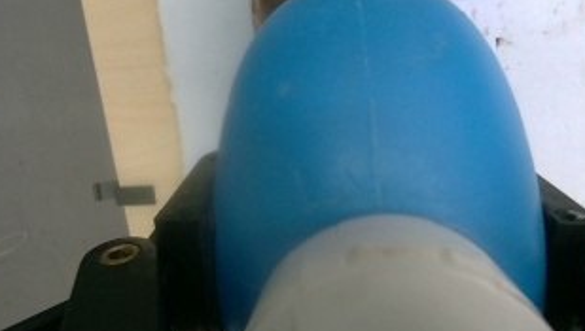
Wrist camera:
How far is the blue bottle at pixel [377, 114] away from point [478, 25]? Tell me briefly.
Estimated: 33.4 centimeters.
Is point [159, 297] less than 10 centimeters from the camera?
Yes
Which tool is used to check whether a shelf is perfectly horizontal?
A spirit level is used to check that a shelf is horizontal.
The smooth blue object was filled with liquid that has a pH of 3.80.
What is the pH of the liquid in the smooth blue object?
The liquid has a pH of 3.80.
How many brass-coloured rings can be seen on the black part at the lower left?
One
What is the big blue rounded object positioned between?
Black gripper parts
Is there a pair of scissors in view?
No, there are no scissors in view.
